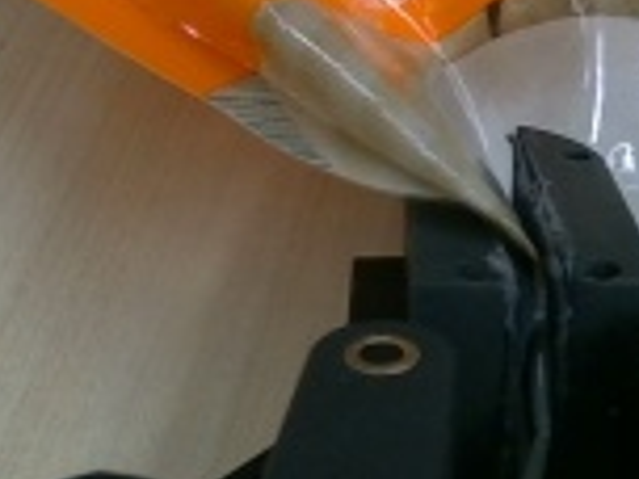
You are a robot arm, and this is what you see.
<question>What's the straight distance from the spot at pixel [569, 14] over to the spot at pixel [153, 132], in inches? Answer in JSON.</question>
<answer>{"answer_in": 2.3}</answer>
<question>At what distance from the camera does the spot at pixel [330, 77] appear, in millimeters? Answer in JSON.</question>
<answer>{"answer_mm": 85}</answer>
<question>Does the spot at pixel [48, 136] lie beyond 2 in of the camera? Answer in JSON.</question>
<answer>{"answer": true}</answer>
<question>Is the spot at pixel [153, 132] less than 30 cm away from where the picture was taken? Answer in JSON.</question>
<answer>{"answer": true}</answer>
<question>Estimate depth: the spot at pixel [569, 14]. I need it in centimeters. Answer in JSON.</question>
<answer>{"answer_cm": 11.5}</answer>
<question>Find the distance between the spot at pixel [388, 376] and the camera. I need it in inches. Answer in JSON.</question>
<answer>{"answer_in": 2.7}</answer>
